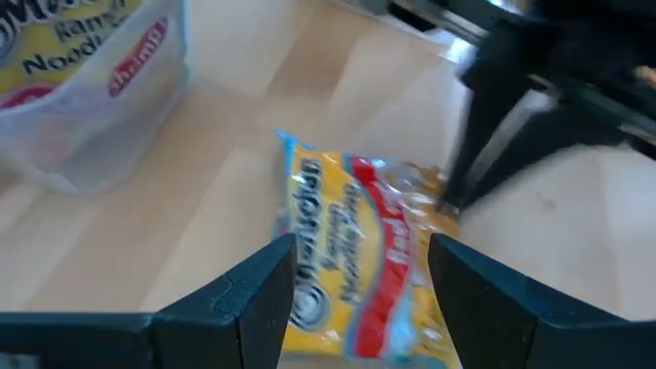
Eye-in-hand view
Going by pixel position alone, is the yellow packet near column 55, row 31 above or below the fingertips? Above.
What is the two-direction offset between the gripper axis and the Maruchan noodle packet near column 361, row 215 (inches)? Right: 0.3 inches, then down: 0.9 inches.
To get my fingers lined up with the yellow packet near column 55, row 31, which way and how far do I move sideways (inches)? Left: 4.6 inches.
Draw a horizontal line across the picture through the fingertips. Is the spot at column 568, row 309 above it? No.
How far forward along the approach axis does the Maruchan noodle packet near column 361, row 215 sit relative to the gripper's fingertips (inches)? 2.9 inches.
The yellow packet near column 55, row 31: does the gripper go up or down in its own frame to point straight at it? Up.
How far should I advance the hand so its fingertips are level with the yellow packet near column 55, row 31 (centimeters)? 4.4 centimeters.
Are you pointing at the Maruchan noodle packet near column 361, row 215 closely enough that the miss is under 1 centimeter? No.
